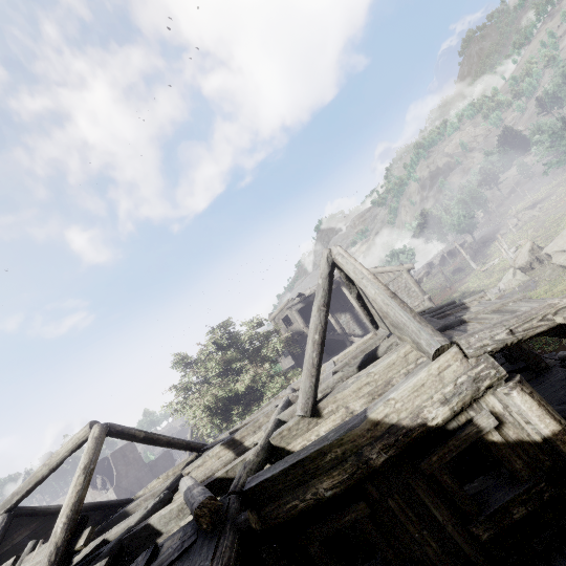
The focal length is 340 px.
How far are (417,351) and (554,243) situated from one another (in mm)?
23236

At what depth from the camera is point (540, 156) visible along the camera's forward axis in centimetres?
4454

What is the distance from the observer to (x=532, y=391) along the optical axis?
4913 millimetres

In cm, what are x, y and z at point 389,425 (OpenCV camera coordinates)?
(173, 231, 525)

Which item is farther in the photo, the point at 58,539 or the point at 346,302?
the point at 346,302

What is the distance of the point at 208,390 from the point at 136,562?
16.0m

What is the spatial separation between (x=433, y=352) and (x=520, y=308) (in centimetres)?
263

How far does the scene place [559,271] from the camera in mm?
21604

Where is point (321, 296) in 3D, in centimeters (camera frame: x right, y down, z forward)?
(107, 39, 910)

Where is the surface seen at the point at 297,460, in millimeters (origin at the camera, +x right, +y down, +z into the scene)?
(249, 2978, 5450)

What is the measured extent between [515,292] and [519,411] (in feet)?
77.7

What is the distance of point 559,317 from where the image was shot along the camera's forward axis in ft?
16.0

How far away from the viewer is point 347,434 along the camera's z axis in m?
5.35

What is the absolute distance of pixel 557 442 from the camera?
470cm

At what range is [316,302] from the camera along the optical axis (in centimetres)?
912

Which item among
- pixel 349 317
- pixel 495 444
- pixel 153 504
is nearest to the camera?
pixel 495 444

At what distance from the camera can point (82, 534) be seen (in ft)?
25.3

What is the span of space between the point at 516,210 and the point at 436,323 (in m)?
77.4

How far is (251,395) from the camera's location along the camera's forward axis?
69.6ft

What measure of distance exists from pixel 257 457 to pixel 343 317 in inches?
909

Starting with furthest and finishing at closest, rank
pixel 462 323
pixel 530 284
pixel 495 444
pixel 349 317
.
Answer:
pixel 349 317 → pixel 530 284 → pixel 462 323 → pixel 495 444

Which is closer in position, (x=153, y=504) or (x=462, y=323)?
(x=462, y=323)

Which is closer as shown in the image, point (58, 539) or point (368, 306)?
point (58, 539)
